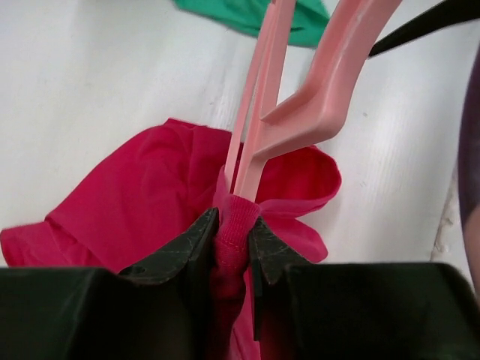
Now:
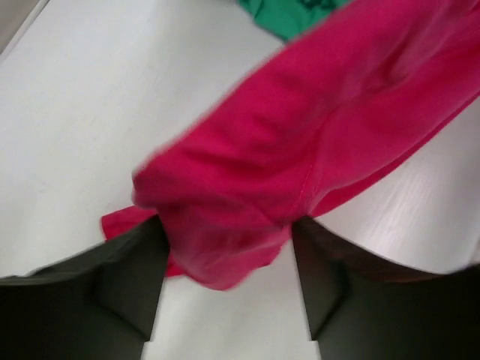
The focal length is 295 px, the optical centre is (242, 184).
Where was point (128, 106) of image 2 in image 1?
[78, 130]
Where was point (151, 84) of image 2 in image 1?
[94, 101]
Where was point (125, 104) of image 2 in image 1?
[74, 129]
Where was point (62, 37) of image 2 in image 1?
out of view
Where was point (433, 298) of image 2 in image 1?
on the gripper
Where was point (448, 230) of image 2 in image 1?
[421, 170]
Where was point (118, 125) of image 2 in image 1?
[74, 152]
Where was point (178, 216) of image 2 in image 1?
moved
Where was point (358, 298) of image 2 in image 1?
on the gripper
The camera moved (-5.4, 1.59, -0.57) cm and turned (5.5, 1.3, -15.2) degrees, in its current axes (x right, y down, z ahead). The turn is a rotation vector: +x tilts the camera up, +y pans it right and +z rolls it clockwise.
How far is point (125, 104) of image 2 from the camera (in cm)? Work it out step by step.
Match in image 1: (74, 129)
Lens distortion: small
Without the rotation = (74, 129) rotated by (-5.5, -1.3, 15.2) degrees = (85, 115)
Parallax in x = 85 - 125 = -40 px
Pixels from centre = 85 - 242 = -157 px
Depth = (focal length * move right - pixels from centre * move ahead) / parallax = (295 * (-5.4) - (-157) * (-0.57)) / (-40) = (-1593 - 89.49) / (-40) = -1682.49 / (-40) = 42.1 cm
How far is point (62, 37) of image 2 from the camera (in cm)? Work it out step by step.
Match in image 1: out of view, so can't triangulate
Depth by eye ≈ 44.2 cm
